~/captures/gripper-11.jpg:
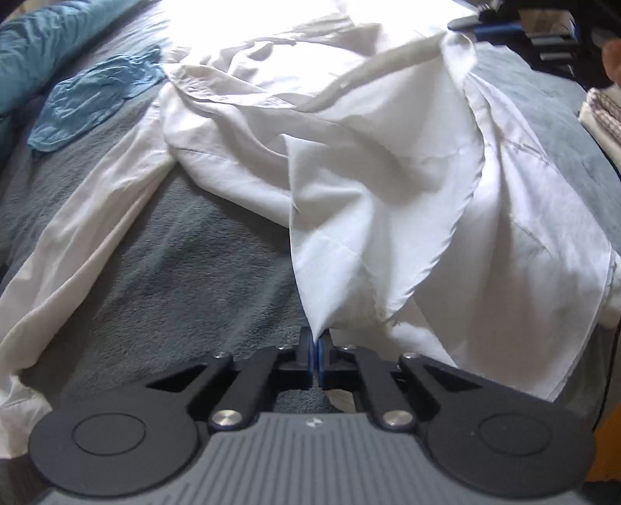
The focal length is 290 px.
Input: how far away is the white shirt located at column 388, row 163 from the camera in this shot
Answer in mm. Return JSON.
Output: {"answer_mm": 181}
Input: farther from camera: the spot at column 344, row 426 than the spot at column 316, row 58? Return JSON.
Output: {"answer": false}
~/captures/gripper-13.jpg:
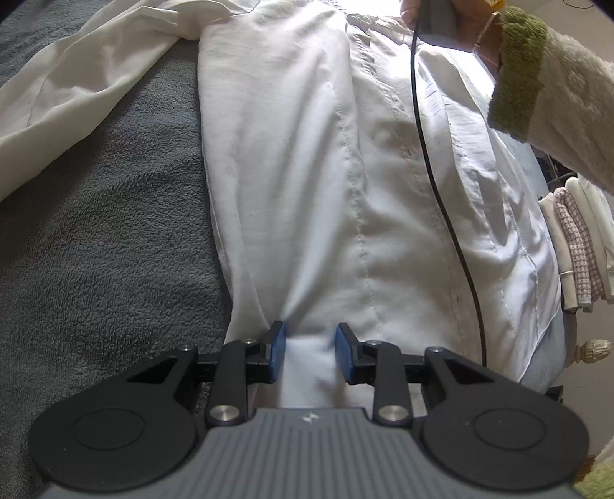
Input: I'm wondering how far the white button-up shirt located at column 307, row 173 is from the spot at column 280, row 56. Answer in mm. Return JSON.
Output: {"answer_mm": 135}
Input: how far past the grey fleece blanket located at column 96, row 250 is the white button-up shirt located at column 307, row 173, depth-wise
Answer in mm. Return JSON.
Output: {"answer_mm": 56}
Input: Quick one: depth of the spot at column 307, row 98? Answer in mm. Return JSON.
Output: {"answer_mm": 206}
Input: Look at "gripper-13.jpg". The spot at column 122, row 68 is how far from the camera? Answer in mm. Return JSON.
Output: {"answer_mm": 139}
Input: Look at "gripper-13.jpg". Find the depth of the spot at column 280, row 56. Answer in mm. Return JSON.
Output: {"answer_mm": 210}
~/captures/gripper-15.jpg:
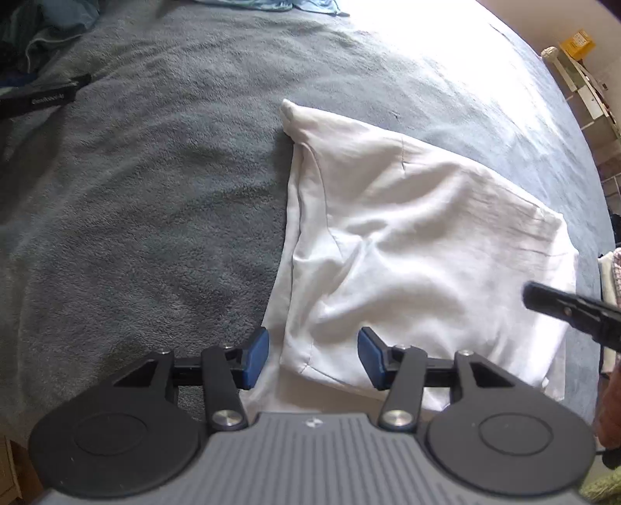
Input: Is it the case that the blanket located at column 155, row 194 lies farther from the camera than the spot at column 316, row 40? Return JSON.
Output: {"answer": false}
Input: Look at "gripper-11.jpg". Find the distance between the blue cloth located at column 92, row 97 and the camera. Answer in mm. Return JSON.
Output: {"answer_mm": 291}
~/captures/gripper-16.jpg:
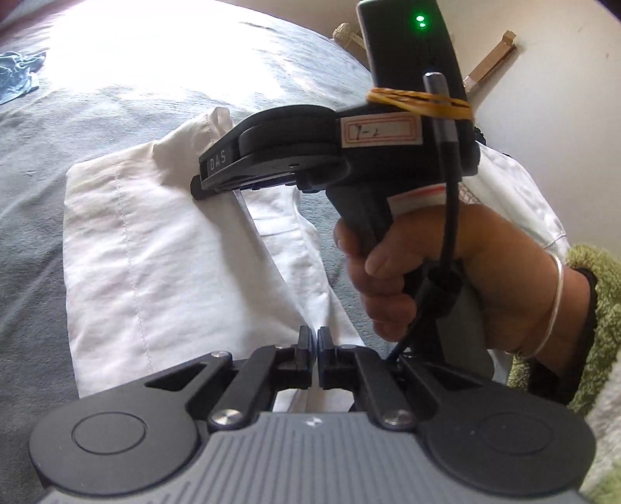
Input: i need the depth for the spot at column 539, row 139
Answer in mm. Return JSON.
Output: {"answer_mm": 1137}
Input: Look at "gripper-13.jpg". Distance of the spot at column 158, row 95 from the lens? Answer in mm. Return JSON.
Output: {"answer_mm": 164}
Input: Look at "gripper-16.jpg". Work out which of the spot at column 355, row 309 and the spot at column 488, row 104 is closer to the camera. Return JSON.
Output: {"answer": "spot at column 355, row 309"}
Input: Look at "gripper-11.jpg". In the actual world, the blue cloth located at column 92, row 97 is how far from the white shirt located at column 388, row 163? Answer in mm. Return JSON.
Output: {"answer_mm": 456}
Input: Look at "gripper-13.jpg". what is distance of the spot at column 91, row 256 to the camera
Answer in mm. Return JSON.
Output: {"answer_mm": 123}
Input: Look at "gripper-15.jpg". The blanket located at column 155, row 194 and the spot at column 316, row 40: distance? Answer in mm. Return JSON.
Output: {"answer_mm": 292}
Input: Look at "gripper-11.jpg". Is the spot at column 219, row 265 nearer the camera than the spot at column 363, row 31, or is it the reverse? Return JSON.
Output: {"answer": "spot at column 219, row 265"}
